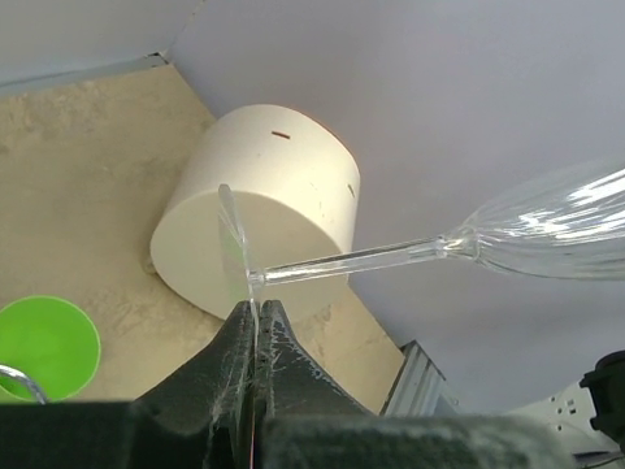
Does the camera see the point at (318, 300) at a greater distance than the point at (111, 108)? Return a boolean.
false
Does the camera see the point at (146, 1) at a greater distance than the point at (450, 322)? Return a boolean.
false
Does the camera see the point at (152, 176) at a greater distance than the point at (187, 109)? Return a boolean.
false
